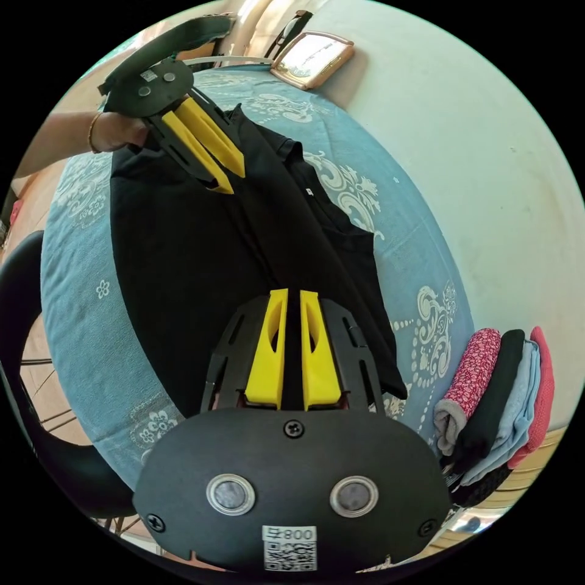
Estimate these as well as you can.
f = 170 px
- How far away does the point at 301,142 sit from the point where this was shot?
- 23.0 centimetres
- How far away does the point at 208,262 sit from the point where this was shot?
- 14.3 centimetres
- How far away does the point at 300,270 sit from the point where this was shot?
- 16.3 centimetres
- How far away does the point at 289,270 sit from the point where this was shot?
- 16.2 centimetres
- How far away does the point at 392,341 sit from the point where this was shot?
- 19.3 centimetres
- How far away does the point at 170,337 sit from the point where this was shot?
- 11.8 centimetres
